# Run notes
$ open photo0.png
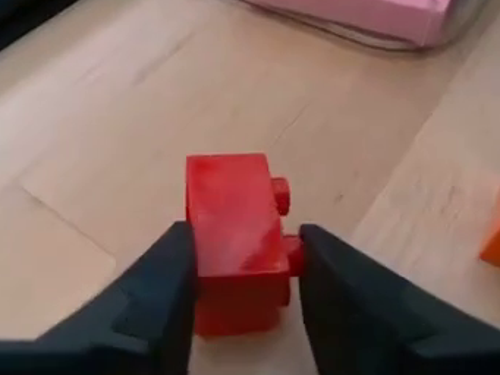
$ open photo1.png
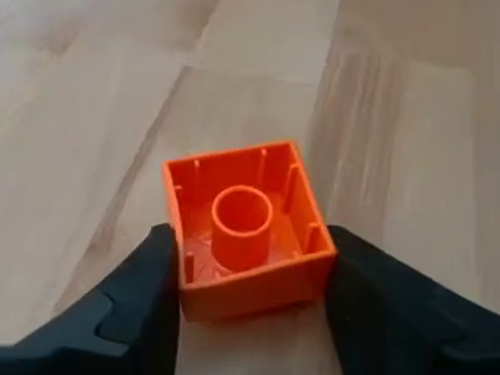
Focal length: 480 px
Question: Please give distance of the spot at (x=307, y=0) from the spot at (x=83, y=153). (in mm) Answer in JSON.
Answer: {"value_mm": 111}

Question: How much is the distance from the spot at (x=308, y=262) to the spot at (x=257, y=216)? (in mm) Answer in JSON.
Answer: {"value_mm": 17}

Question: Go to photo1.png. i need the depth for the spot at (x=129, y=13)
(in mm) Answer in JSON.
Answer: {"value_mm": 185}

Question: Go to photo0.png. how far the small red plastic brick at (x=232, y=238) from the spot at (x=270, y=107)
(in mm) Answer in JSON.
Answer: {"value_mm": 77}

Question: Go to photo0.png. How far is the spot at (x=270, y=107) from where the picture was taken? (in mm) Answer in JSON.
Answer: {"value_mm": 167}

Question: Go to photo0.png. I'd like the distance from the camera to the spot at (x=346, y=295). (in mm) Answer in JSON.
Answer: {"value_mm": 78}

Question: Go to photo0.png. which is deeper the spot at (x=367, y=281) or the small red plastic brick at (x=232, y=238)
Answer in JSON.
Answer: {"value": "small red plastic brick at (x=232, y=238)"}

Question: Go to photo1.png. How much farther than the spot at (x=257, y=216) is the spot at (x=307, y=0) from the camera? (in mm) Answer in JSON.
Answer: {"value_mm": 86}

